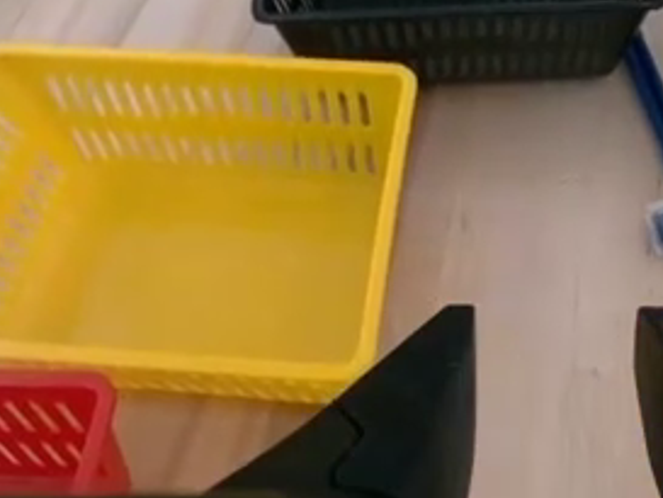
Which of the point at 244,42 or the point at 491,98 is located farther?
the point at 244,42

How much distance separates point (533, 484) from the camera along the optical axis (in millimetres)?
244

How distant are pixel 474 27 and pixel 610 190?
82mm

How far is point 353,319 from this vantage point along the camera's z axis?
27.9 cm

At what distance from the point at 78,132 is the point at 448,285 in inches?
5.89

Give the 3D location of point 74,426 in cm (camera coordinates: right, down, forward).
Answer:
(-6.9, 4.9, 23.7)

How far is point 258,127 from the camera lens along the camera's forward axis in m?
0.298

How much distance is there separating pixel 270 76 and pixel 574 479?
168mm

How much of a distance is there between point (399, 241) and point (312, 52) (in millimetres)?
83

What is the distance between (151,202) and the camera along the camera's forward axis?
1.049 feet

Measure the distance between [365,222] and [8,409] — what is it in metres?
0.130

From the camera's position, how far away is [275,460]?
69 mm

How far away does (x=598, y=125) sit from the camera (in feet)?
1.018

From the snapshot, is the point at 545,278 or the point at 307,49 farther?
the point at 307,49

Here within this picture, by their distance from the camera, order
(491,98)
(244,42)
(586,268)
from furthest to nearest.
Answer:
(244,42), (491,98), (586,268)

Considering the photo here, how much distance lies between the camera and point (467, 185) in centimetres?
30.5

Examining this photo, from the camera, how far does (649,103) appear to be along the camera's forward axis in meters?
0.306

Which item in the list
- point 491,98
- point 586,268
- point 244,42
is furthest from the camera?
point 244,42

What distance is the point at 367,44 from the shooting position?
1.009 feet

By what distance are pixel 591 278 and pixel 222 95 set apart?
0.484ft

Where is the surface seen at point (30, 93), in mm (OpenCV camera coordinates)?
(-105, -56, 303)

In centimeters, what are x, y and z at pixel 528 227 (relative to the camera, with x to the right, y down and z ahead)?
(7.5, -0.8, 29.1)

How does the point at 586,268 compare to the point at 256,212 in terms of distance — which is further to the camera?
the point at 256,212
